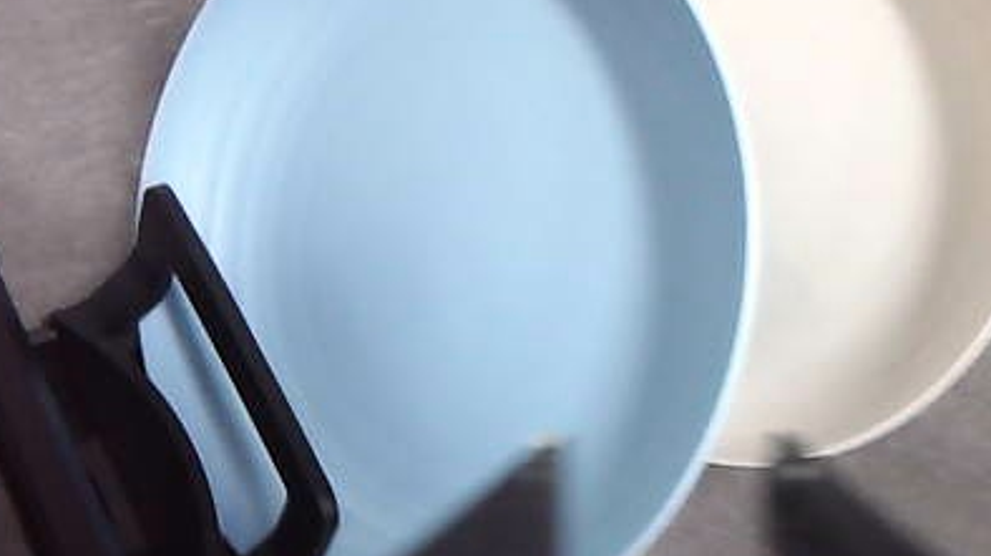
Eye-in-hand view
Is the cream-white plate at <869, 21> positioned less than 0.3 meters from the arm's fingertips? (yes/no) yes
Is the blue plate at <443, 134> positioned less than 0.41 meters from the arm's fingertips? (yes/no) yes
